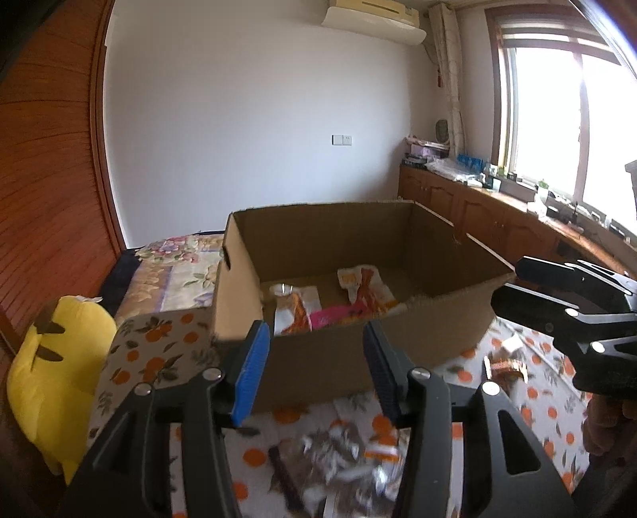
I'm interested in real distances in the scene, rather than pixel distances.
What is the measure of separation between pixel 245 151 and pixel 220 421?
1.923 m

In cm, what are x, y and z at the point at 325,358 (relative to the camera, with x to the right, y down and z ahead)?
(0.7, 6.9, 17.0)

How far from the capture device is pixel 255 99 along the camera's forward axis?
1484mm

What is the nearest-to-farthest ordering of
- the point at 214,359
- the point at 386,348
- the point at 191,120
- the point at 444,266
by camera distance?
the point at 386,348 < the point at 214,359 < the point at 444,266 < the point at 191,120

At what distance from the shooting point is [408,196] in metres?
2.039

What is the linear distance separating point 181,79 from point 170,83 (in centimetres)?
9.5

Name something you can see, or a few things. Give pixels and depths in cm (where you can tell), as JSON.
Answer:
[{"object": "yellow plush toy", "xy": [55, 378]}, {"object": "cardboard box", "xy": [339, 358], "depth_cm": 17.6}]

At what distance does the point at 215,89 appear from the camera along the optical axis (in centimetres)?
135.1

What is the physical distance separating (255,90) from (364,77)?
891mm

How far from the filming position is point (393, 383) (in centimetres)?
7.4

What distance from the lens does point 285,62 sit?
4.502 ft

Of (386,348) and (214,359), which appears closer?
(386,348)

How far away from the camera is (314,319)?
0.996 ft

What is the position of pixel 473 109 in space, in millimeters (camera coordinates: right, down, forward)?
(1293, -1269, 1397)

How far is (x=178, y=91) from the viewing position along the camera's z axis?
1258mm

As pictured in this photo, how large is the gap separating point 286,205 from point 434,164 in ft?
5.758

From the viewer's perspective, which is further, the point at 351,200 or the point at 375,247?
the point at 351,200

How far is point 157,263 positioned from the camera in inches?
33.75
